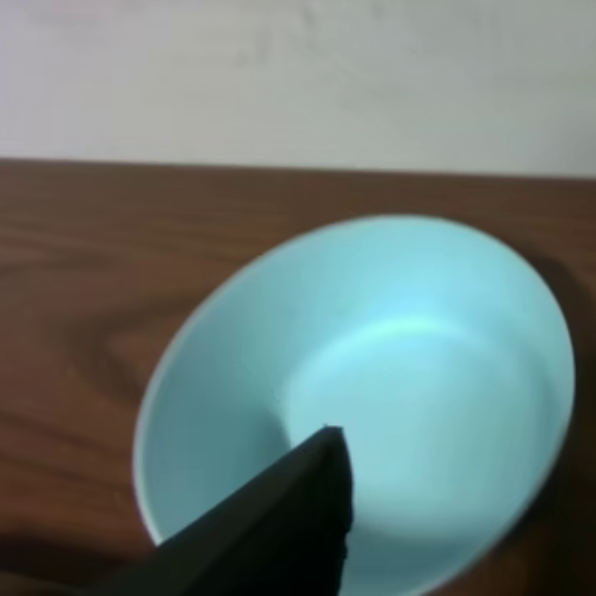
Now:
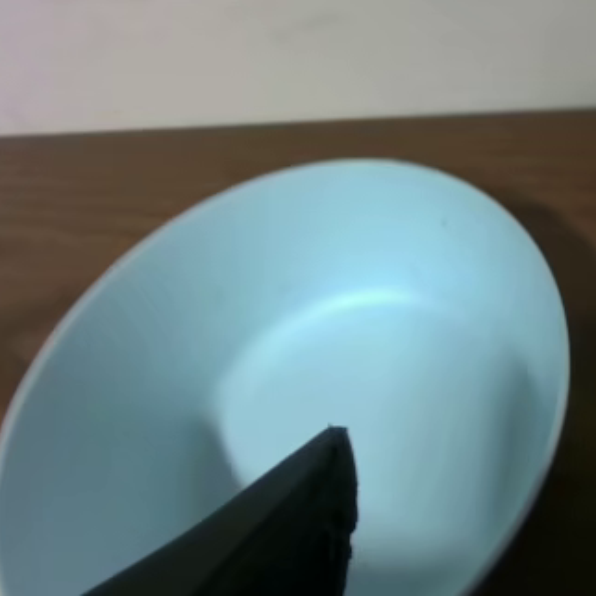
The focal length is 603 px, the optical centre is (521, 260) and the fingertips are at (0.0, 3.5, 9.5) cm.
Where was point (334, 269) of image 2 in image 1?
[385, 300]
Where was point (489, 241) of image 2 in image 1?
[515, 289]
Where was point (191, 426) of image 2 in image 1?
[264, 419]
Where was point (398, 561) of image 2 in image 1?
[430, 533]
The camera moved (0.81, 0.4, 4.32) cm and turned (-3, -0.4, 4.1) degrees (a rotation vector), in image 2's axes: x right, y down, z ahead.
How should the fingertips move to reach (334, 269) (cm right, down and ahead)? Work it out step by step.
Match in image 1: (385, 300)
Lens distortion: small
With the camera's turn undone = (385, 300) rotated by (3, 0.4, -4.1) degrees = (392, 278)
Shift in x = 392 - 334 = 58 px
Pixels from centre = 392 - 521 = -129 px
Depth = (focal length · move right - pixels from centre · move ahead) / shift = (603 · 0.81 - (-129) · 4.32) / 58 = (488.43 - (-557.28)) / 58 = 1045.71 / 58 = 18.0 cm
Right of the camera = (x - centre x) · depth / focal length = (334 - 521) · 18.0 / 603 = -5.6 cm
Down from the camera = (y - centre y) · depth / focal length = (269 - 260) · 18.0 / 603 = 0.3 cm
From the fingertips = (right, down, depth) - fingertips = (-5.6, 0.3, 18.0) - (0.0, 3.5, 9.5) = (-5.6, -3.2, 8.5) cm
Between the fingers? no
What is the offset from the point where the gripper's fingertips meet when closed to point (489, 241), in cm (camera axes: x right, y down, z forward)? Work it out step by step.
Match in image 1: (515, 289)
Lens distortion: small
With the camera's turn undone = (515, 289) rotated by (3, 0.4, -4.1) degrees = (520, 258)
Shift in x = 520 - 489 = 31 px
Pixels from centre = 520 - 521 = -1 px
Depth = (focal length · move right - pixels from centre · move ahead) / shift = (603 · 0.81 - (-1) · 4.32) / 31 = (488.43 - (-4.32)) / 31 = 492.75 / 31 = 15.9 cm
Right of the camera = (x - centre x) · depth / focal length = (489 - 521) · 15.9 / 603 = -0.8 cm
Down from the camera = (y - centre y) · depth / focal length = (241 - 260) · 15.9 / 603 = -0.5 cm
From the fingertips = (right, down, depth) - fingertips = (-0.8, -0.5, 15.9) - (0.0, 3.5, 9.5) = (-0.8, -4.0, 6.4) cm
Between the fingers? no
